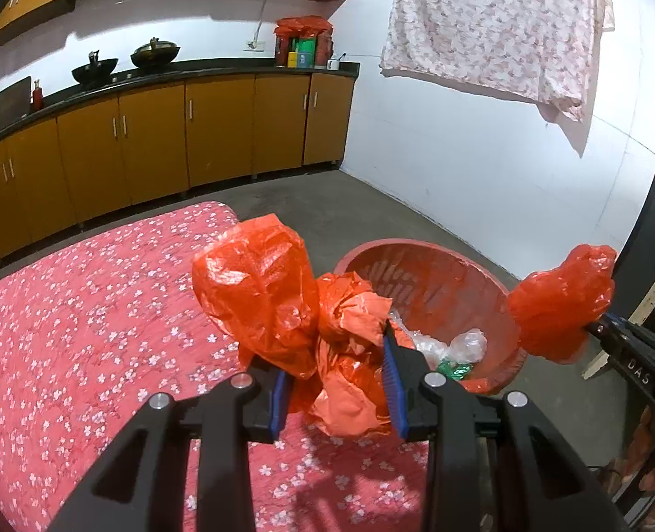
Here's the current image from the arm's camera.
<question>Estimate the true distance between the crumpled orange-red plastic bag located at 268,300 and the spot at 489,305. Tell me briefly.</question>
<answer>41.4 cm</answer>
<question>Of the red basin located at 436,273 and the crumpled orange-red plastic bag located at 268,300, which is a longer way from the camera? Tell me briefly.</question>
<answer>The more distant is the red basin.</answer>
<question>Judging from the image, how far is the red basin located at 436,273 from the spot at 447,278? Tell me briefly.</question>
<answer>The distance is about 2.1 cm.</answer>
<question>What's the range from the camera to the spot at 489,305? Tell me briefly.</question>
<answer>Maybe 38.9 cm.</answer>
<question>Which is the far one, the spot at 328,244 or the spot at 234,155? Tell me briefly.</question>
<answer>The spot at 234,155 sits farther back.</answer>
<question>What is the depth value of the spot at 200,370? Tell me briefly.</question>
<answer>22.7 cm from the camera.</answer>
